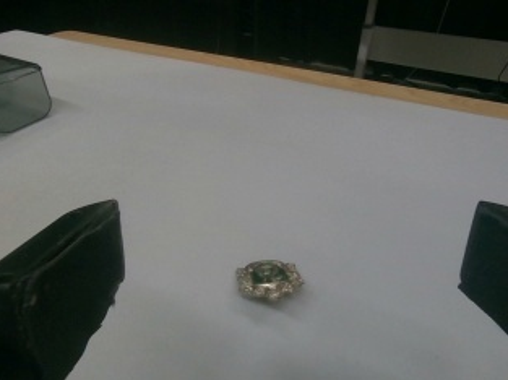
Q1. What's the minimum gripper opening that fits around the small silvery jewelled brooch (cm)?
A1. 3.5 centimetres

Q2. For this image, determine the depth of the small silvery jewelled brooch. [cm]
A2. 18.0 centimetres

